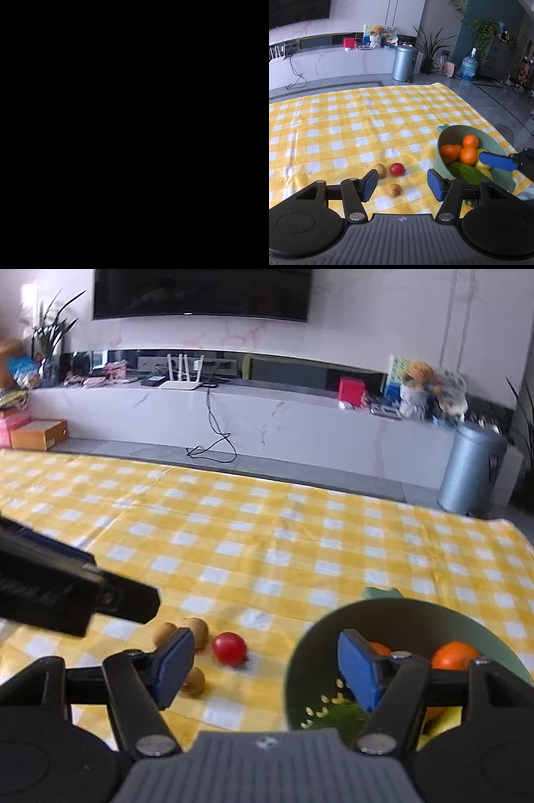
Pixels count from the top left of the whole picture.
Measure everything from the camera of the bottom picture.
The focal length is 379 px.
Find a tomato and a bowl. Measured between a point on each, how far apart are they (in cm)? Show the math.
Tomato: at (229, 649), depth ≈ 31.5 cm
Bowl: at (399, 610), depth ≈ 29.4 cm
Gap across the image ≈ 14.5 cm
Depth gap = 31.5 − 29.4 = 2.1 cm
Distance = √(gap across the image² + depth gap²) = √(14.5² + 2.1²) = 14.7 cm
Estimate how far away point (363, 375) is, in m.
1.778
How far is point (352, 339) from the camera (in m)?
1.653
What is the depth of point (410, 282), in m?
1.422
